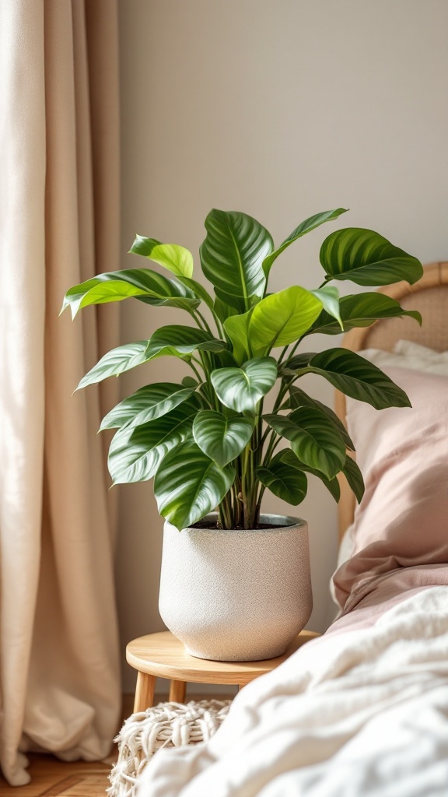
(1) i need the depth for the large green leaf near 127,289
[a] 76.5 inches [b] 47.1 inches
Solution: a
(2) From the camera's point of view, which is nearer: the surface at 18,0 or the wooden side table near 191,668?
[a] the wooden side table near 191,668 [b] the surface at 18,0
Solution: a
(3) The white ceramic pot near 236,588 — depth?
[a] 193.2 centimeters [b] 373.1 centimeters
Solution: a
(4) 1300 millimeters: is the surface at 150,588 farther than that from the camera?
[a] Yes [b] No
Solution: a
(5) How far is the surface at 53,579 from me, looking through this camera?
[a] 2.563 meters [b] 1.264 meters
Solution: a
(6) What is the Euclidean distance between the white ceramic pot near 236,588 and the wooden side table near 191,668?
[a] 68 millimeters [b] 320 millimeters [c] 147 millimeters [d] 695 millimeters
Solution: c
